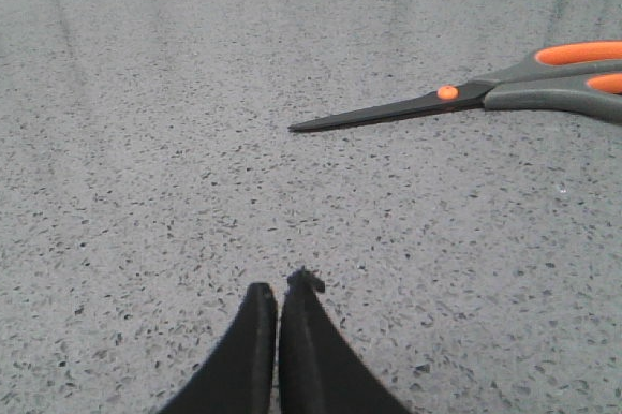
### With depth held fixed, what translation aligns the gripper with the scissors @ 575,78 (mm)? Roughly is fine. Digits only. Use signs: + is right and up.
(147, 22)

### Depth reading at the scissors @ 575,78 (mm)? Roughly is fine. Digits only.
261

